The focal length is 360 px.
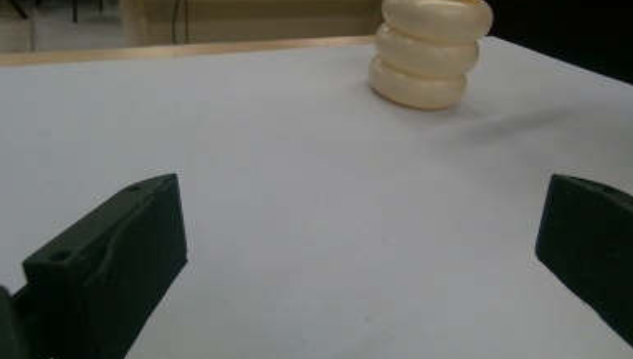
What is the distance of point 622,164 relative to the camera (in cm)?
32.1

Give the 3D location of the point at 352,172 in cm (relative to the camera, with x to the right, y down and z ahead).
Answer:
(2.6, -0.5, 25.5)

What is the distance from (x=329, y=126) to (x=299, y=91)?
0.229ft

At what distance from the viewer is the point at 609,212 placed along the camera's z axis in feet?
0.245

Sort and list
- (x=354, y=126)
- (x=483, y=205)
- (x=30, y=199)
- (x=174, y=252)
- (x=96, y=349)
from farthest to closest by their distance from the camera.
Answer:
(x=354, y=126), (x=483, y=205), (x=30, y=199), (x=174, y=252), (x=96, y=349)

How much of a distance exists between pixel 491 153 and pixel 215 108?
0.239 meters

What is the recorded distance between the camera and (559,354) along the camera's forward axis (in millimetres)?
158

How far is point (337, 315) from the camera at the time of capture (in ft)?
0.531

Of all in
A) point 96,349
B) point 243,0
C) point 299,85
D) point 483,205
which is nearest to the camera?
point 96,349

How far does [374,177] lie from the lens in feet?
0.830

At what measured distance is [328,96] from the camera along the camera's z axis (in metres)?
0.354

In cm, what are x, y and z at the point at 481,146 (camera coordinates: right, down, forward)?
(14.5, -2.9, 31.2)

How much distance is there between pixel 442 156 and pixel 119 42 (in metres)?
2.614

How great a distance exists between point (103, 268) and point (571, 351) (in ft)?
0.631

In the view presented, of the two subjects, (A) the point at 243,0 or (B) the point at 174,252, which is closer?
(B) the point at 174,252

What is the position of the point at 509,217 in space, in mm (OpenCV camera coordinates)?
(128, 25, 235)

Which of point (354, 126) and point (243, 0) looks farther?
point (243, 0)

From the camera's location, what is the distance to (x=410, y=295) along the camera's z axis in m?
0.175

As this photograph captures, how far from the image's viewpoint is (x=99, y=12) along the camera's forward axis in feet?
9.179

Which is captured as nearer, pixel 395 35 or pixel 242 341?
pixel 242 341

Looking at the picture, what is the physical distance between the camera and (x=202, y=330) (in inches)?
5.85

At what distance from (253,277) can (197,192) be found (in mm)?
72

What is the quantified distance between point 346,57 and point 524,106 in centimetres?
22.1
